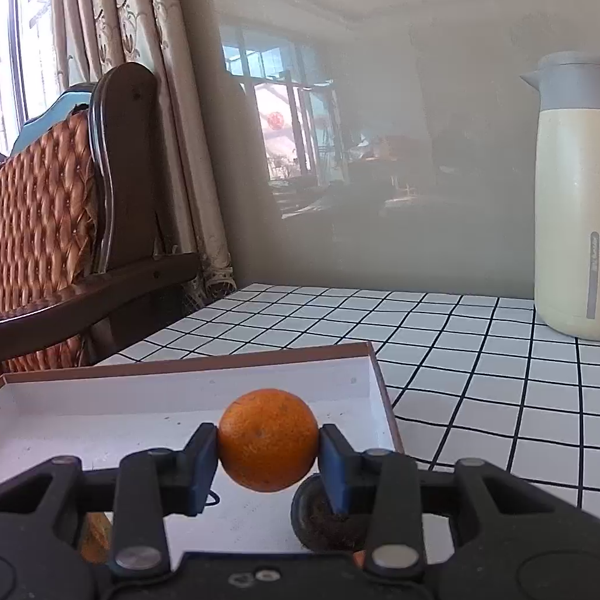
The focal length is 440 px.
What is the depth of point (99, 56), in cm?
65.6
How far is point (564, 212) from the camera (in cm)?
32.1
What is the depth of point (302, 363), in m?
0.319
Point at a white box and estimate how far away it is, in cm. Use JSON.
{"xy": [139, 401], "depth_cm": 34.6}
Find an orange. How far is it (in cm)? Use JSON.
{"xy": [268, 439], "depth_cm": 13.0}
